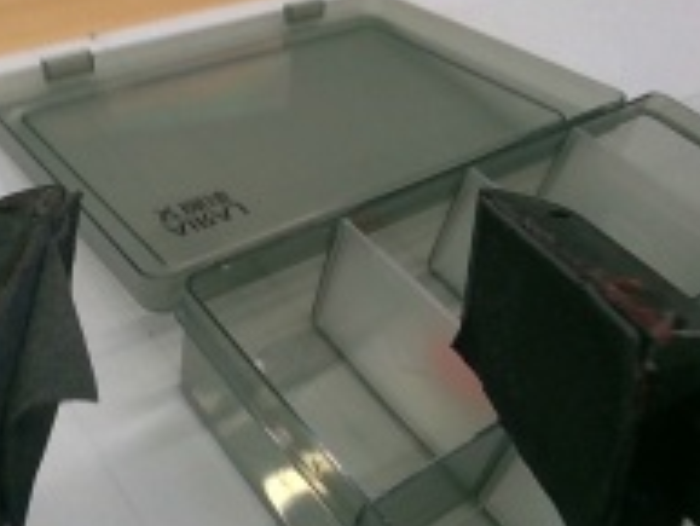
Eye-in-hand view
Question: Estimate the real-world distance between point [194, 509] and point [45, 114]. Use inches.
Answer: 6 in

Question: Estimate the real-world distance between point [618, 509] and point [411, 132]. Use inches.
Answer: 10 in

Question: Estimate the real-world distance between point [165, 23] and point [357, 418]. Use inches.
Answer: 8 in

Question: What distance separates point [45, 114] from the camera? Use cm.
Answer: 27 cm

